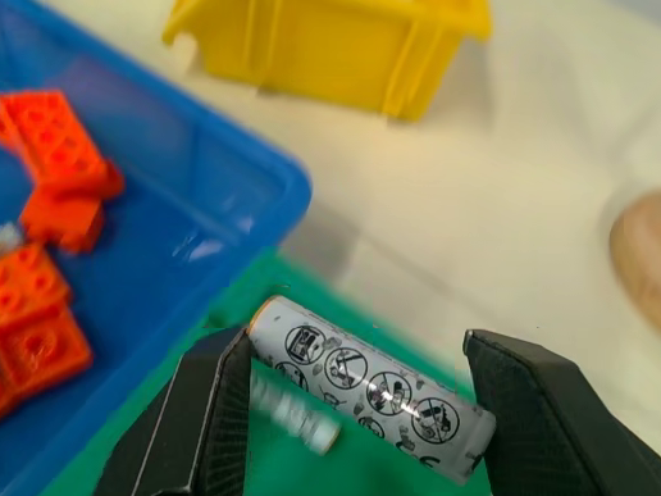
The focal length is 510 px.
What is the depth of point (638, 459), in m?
0.060
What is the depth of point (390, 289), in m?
0.272
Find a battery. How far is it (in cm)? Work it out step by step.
Location: (409, 409)
Edge pixels: (253, 319), (482, 453)
Size in pixels = sqrt((482 - 253)^2 + (453 - 319)^2) = 265 px
Actual size: about 4.7 cm
Depth = focal length * actual size / size in pixels = 510 * 4.7 / 265 = 9.0 cm
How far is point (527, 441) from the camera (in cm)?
7.3
